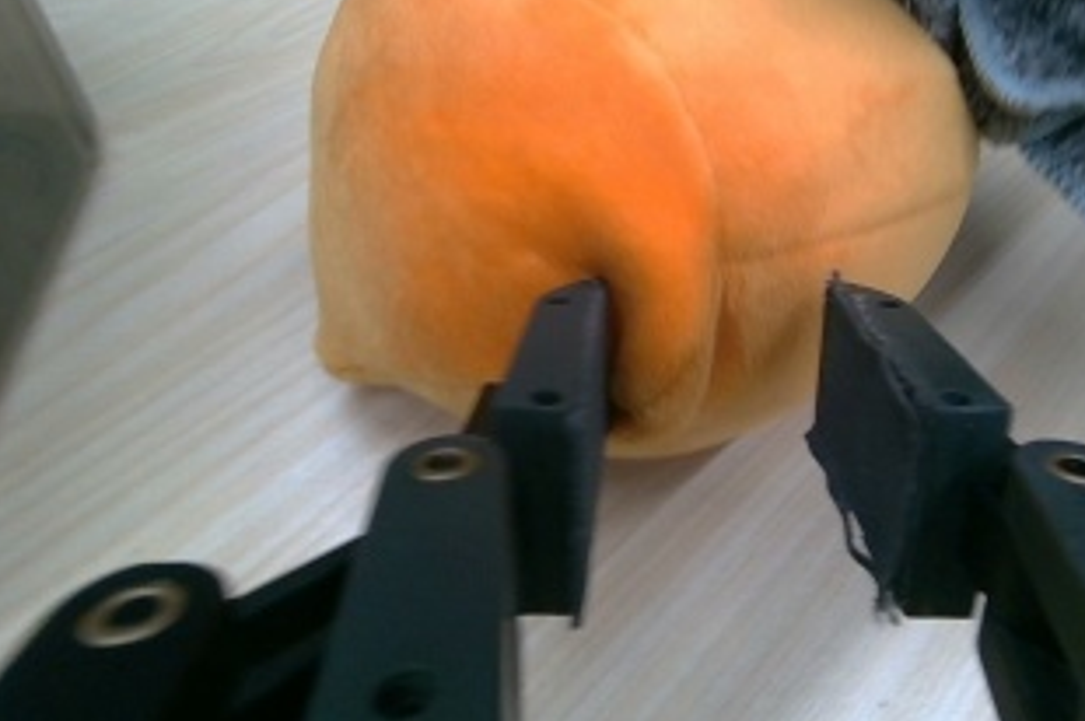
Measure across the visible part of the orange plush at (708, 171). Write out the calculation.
True span ≈ 12.2 cm
Edges: (313, 171), (971, 171)
Apparent span = 971 − 313 = 658 px
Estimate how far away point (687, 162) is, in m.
0.10
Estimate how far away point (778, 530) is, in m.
0.17
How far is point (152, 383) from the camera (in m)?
0.18
